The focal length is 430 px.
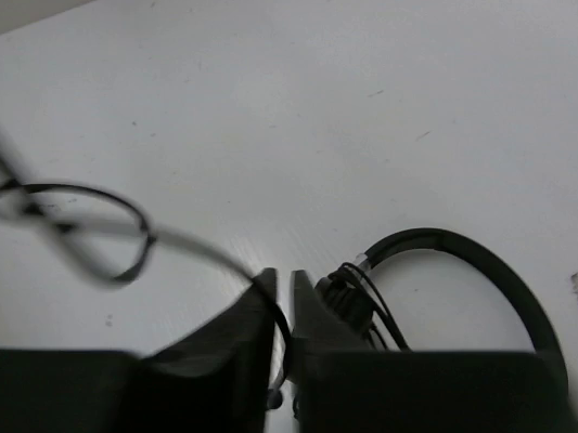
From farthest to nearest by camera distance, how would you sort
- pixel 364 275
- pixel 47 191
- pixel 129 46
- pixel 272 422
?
1. pixel 129 46
2. pixel 47 191
3. pixel 364 275
4. pixel 272 422

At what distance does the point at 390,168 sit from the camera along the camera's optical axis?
356 millimetres

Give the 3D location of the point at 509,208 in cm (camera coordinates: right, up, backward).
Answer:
(17.3, 0.6, -32.9)

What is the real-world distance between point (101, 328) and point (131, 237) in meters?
0.073

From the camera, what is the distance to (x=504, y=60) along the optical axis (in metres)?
0.413

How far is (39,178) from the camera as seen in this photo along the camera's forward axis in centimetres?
37.8

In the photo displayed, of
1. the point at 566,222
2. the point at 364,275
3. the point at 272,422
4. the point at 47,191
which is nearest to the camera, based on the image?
the point at 272,422

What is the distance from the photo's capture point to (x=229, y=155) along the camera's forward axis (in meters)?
0.375

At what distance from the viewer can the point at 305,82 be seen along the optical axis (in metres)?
0.414

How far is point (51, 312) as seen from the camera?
313 mm

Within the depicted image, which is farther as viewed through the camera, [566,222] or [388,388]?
[566,222]

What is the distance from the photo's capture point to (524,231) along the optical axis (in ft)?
1.044

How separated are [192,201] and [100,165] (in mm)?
98

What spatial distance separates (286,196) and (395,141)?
10.9 centimetres

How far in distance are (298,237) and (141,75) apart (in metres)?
0.248

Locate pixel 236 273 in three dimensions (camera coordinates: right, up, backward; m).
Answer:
(-0.038, -0.042, -0.317)

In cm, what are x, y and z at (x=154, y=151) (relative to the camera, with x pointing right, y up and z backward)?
(-12.0, 5.8, -38.3)

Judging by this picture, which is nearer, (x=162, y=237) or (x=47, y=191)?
(x=162, y=237)

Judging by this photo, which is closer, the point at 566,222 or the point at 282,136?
the point at 566,222

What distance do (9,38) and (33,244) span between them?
280mm

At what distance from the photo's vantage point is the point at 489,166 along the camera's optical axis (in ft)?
1.151

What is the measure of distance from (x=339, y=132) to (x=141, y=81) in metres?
0.208

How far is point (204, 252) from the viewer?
0.327 m
